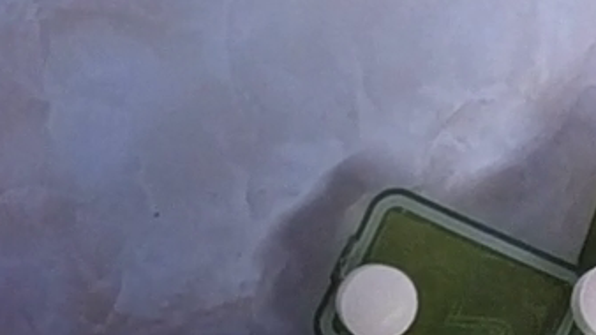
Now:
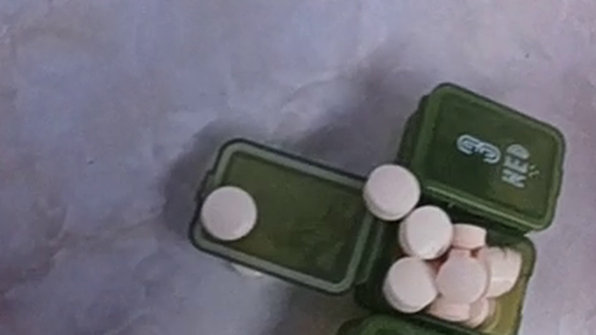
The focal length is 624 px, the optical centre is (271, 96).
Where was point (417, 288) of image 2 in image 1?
out of view
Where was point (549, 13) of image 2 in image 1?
out of view
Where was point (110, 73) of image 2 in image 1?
[187, 79]
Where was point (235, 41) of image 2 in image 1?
[370, 36]
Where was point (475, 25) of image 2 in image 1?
out of view
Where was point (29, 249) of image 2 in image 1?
out of view
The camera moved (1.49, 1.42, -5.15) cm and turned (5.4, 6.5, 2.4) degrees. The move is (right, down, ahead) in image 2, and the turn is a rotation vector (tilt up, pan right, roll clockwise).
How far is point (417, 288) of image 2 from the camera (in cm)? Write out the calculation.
Same point in image 1: out of view, so can't triangulate
Estimated depth ≈ 13.1 cm
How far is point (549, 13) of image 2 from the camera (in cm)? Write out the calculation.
Same point in image 1: out of view, so can't triangulate
Estimated depth ≈ 19.6 cm
